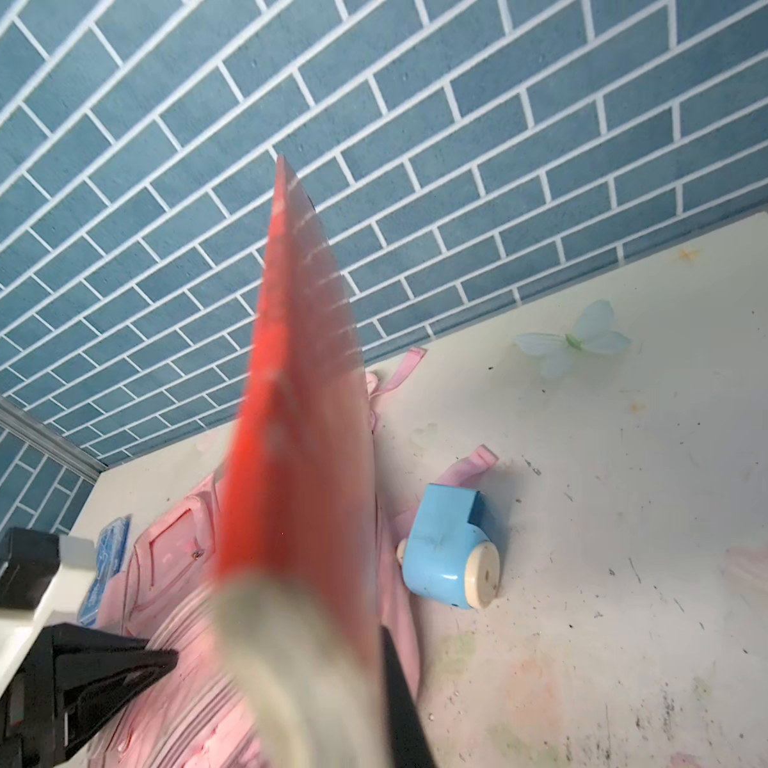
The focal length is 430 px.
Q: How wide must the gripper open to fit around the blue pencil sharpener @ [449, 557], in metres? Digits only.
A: 0.071
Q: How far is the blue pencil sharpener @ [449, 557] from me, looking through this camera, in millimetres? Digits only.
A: 328
